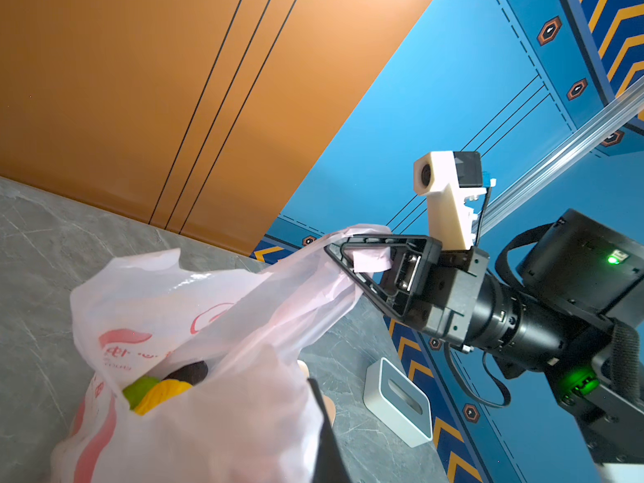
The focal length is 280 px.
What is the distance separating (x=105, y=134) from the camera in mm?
500

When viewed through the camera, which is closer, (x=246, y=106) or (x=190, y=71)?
(x=190, y=71)

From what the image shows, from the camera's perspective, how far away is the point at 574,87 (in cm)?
68.4

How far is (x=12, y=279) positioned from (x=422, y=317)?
1.957ft

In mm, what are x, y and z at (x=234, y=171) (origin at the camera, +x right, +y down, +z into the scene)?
(-203, -150, 622)

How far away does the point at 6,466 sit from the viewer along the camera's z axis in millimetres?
303

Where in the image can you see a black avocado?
(189,370)

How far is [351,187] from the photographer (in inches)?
29.52

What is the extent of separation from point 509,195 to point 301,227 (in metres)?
0.640

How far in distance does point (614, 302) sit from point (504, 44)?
23.10 inches

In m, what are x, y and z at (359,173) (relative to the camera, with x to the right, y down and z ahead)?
(0.094, -0.167, 0.728)

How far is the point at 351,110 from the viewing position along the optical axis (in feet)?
1.937

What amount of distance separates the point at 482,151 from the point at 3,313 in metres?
1.032

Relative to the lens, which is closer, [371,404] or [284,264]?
[284,264]

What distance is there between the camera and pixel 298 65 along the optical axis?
50.8cm

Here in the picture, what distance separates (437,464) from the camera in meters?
0.764

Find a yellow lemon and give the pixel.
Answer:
(162, 394)

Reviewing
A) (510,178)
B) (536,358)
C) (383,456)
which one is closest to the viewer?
(536,358)

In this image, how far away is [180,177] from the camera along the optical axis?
0.598m
